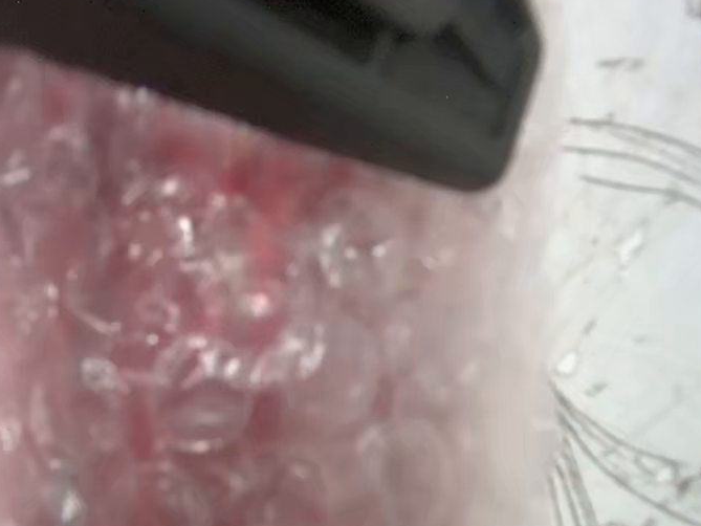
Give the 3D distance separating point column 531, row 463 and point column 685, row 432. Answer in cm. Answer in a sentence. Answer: The distance of point column 531, row 463 from point column 685, row 432 is about 1.8 centimetres.
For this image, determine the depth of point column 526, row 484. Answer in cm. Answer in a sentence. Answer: Point column 526, row 484 has a depth from the camera of 9.1 centimetres.
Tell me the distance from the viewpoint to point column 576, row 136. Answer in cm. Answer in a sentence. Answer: Point column 576, row 136 has a depth from the camera of 10.6 centimetres.
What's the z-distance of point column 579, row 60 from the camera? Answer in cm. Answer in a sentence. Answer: The range from the camera to point column 579, row 60 is 10.8 centimetres.
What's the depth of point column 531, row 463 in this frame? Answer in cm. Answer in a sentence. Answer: Measured from the camera, point column 531, row 463 is 9.3 centimetres away.
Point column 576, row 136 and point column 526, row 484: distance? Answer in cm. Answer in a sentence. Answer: Taking depth into account, point column 576, row 136 and point column 526, row 484 are 4.5 centimetres apart.
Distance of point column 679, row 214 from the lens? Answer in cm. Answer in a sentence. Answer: The estimated depth of point column 679, row 214 from the camera is 9.8 centimetres.
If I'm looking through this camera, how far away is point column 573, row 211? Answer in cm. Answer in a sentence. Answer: The photo places point column 573, row 211 at a depth of 10.4 centimetres.
